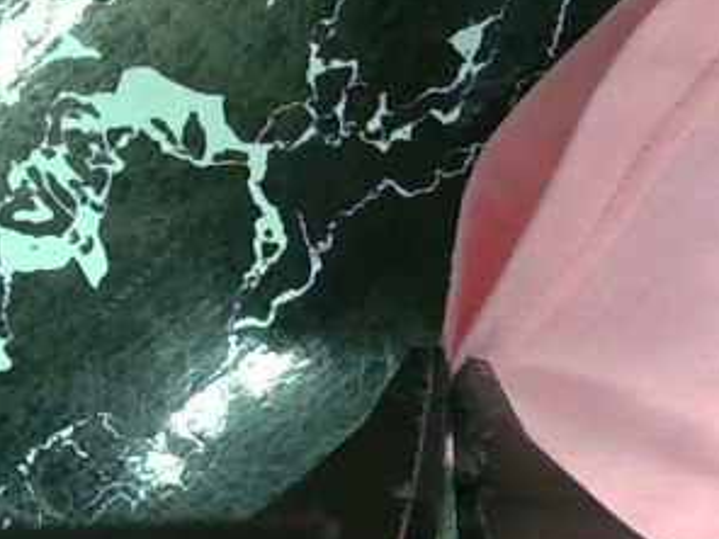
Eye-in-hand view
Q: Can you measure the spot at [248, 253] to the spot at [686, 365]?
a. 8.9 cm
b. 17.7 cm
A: a.
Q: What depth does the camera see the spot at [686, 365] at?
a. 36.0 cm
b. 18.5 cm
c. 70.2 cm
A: b.
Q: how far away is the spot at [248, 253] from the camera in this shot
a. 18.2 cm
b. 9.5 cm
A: a.
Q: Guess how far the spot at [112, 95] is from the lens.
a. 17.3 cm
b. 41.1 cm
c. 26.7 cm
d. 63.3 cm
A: a.
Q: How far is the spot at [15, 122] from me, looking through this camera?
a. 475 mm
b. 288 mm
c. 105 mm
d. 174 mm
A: d.
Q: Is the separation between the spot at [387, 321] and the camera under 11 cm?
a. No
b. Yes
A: a.
